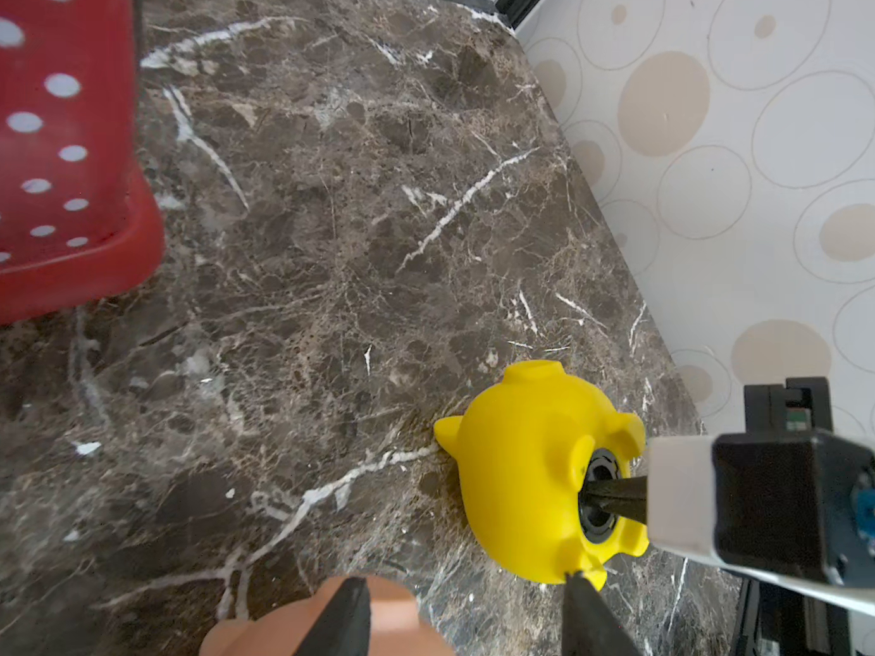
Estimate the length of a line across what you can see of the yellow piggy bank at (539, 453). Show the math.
True size ≈ 11.0 cm
Opposite edges: (488, 388), (616, 553)
Size in the image = √((616 - 488)² + (553 - 388)²) = 209 px
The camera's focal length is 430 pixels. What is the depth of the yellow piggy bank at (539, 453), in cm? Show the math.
Depth = focal length × true size / size in the image = 430 × 11.0 / 209 = 22.6 cm
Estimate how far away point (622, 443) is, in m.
0.240
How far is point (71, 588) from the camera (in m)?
0.158
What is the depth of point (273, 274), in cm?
24.2
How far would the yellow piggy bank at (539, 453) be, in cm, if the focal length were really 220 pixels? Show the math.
Depth = focal length × true size / size in the image = 220 × 11.0 / 209 = 11.6 cm
